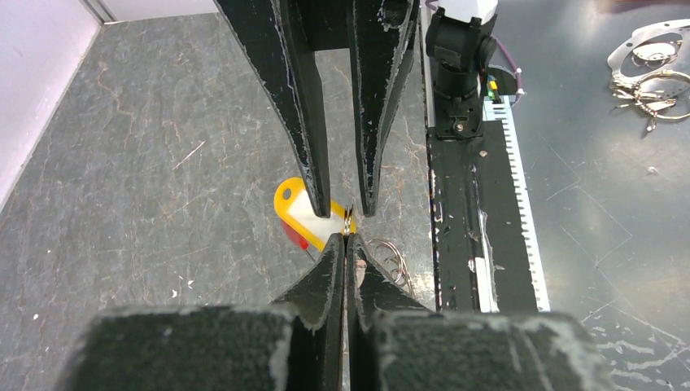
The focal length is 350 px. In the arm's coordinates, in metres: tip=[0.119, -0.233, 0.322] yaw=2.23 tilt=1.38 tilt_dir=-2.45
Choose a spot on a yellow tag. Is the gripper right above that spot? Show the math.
Yellow tag: pixel (315, 228)
Spot straight below the gripper: (390, 332)
Gap right in the picture: about -0.014 m
Gap up in the picture: about 0.007 m
Picture right, in the arm's axes = (cos(yaw), sin(yaw)) = (cos(2.23), sin(2.23)) = (-0.612, 0.790)
Picture up, in the arm's axes = (-sin(yaw), cos(yaw)) = (-0.790, -0.612)
Move = gap right * picture right + gap up * picture up = -0.014 * (-0.612, 0.790) + 0.007 * (-0.790, -0.612) = (0.003, -0.015) m
Target = tip + move = (0.119, -0.233) + (0.003, -0.015) = (0.122, -0.248) m
Distance to move = sqrt(0.003^2 + (-0.015)^2) = 0.015 m
Lined up (within 0.02 m)? 0.015 < 0.02, so yes
